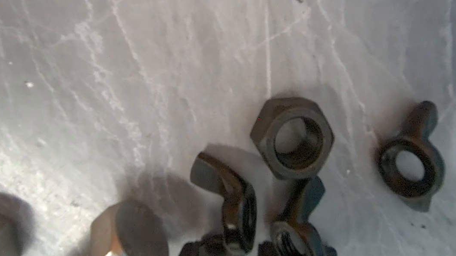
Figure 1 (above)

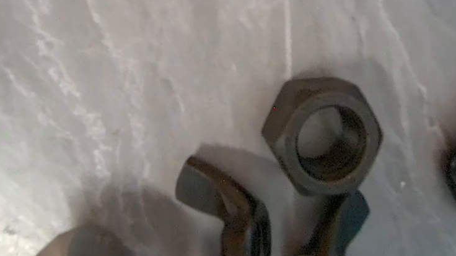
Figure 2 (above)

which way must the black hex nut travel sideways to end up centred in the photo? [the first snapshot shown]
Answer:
Left.
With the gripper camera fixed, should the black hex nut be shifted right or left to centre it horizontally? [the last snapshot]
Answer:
Left.
